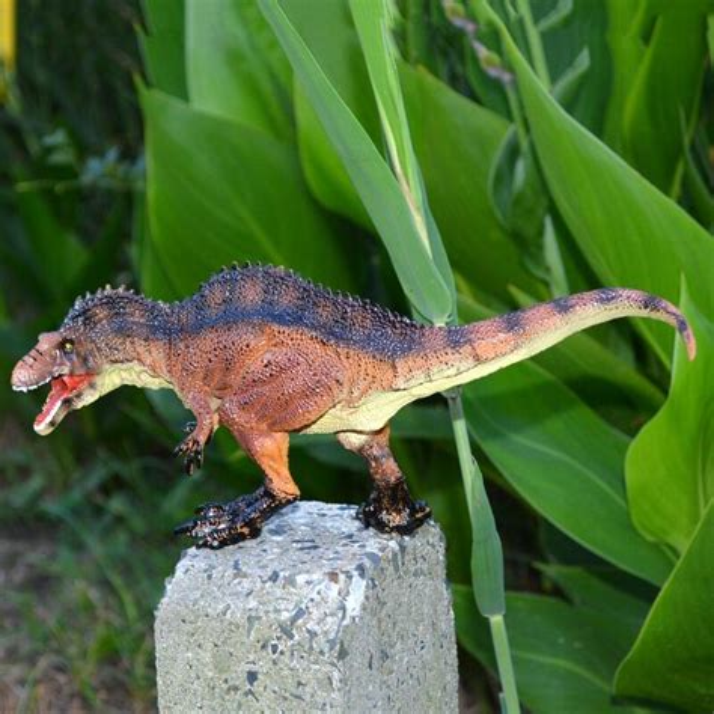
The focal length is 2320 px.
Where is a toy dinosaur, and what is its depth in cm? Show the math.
Pixel: (295, 374)
Edge pixels: (12, 386), (693, 356)
Size in the image = sqrt((693 - 12)**2 + (386 - 356)**2) = 682 px
True size ~ 30.0 cm
Distance = focal length * true size / size in the image = 2320 * 30.0 / 682 = 102.1 cm
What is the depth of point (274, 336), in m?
1.016
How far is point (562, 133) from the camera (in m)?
1.185
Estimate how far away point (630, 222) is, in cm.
120.0
